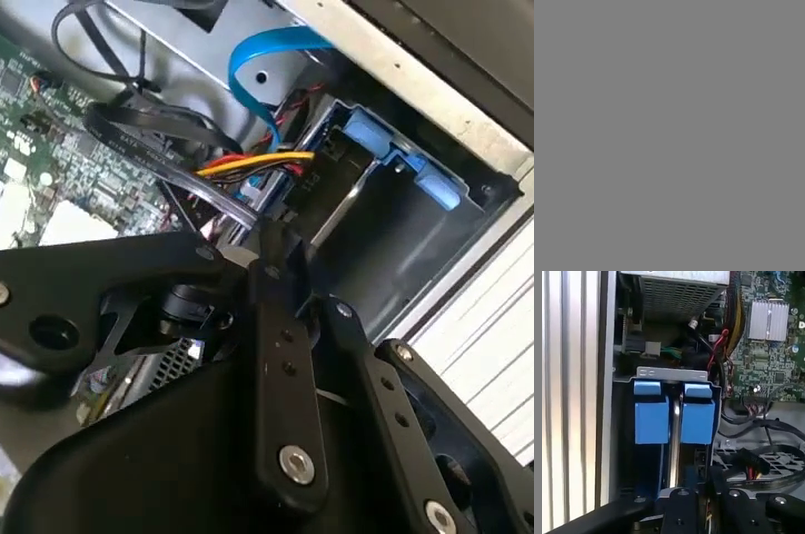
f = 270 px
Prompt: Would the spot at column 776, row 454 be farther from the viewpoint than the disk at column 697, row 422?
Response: yes

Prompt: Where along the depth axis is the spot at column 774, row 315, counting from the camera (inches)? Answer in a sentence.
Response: The range from the camera to the spot at column 774, row 315 is 11.8 inches.

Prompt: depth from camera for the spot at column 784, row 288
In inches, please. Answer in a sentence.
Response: From the viewpoint of this photo, the spot at column 784, row 288 is 11.9 inches away.

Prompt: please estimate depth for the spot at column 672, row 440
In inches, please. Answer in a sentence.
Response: Along the camera's viewing axis, the spot at column 672, row 440 is 7.1 inches out.

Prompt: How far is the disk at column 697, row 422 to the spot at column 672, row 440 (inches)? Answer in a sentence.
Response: Going straight from the disk at column 697, row 422 to the spot at column 672, row 440 covers 0.8 inches.

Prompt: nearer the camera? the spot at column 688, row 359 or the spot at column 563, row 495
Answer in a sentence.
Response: The nearer to the camera, of the spot at column 688, row 359 and the spot at column 563, row 495, is the spot at column 688, row 359.

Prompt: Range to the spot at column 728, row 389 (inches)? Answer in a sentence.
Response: From the lens, the spot at column 728, row 389 is about 12.2 inches away.

